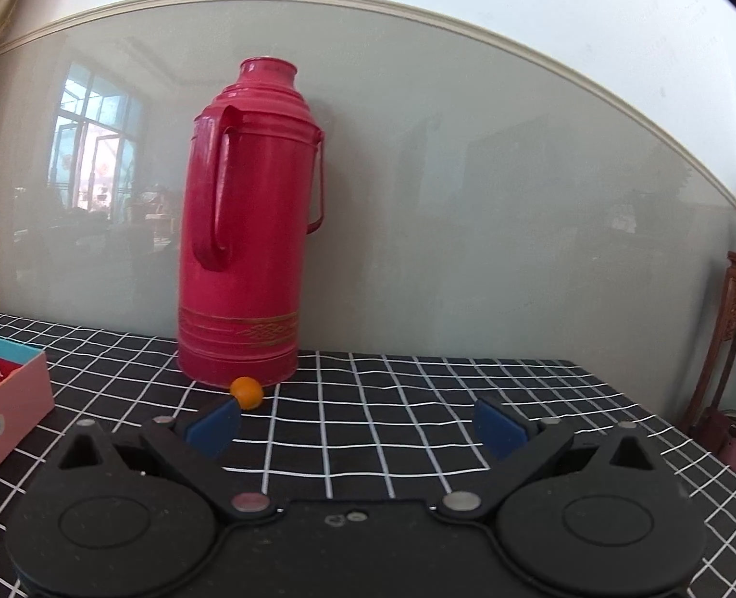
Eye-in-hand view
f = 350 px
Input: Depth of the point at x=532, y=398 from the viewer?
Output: 41.2 centimetres
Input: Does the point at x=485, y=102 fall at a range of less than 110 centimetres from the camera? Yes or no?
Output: Yes
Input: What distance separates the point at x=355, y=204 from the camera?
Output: 47.5 centimetres
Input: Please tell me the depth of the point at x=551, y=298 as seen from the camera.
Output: 56.1 centimetres
